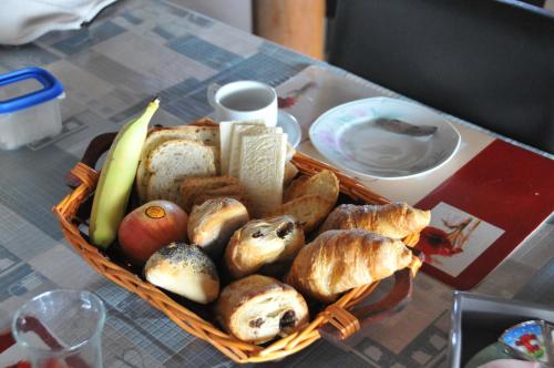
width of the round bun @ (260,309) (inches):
4
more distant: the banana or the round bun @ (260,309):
banana
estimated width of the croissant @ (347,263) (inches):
2
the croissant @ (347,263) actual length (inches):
5
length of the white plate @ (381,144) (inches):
8
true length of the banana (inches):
7
